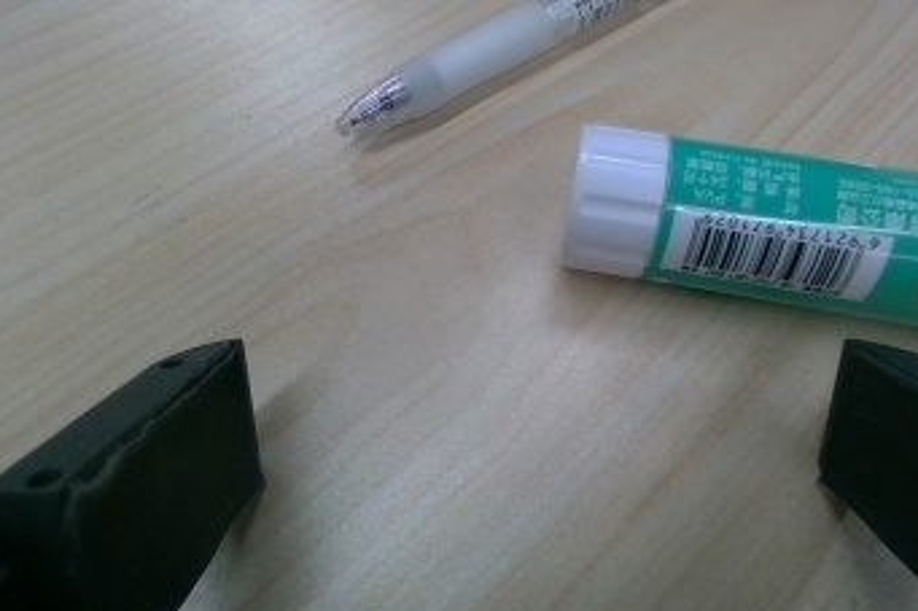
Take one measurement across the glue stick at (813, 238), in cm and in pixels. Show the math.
True span ≈ 2.4 cm
Edges: (804, 305), (825, 158)
Span in the image = √((825 − 804)² + (305 − 158)²) = 148 px
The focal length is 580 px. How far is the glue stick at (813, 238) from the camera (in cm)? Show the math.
Depth = focal length × true span ÷ span in the image = 580 × 2.4 ÷ 148 = 9.4 cm
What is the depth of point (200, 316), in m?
0.108
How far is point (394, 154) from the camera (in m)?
0.125
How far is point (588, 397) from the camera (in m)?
0.101
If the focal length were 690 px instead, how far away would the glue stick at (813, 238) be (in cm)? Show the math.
Depth = focal length × true span ÷ span in the image = 690 × 2.4 ÷ 148 = 11.2 cm
